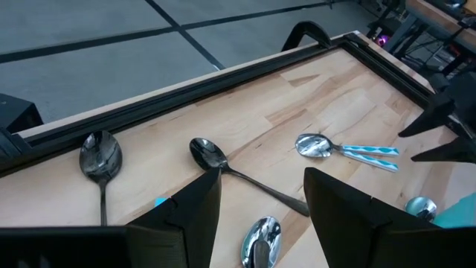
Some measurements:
(1) For 'the gripper does not have the striped handle seen at (x=387, y=166) on its ___ side' to be accurate in the camera view, which word goes in the blank, left or right?
Solution: Left.
(2) Starting at the striped handle seen at (x=387, y=166) in the picture, which horizontal direction leads toward the silver spoon seen at (x=265, y=231), right or left?
Solution: Left.
(3) Which of the striped handle seen at (x=387, y=166) or the silver spoon seen at (x=265, y=231) sits with a smaller gap to the image's lower border?
Solution: The silver spoon.
(4) Would a student be correct in claiming the camera is closer to the striped handle seen at (x=387, y=166) than to the silver spoon seen at (x=265, y=231)?
Solution: No.
(5) Cropping slivers off the image's lower edge, which object is lost sooner, the striped handle seen at (x=387, y=166) or the silver spoon seen at (x=265, y=231)?
Solution: The silver spoon.
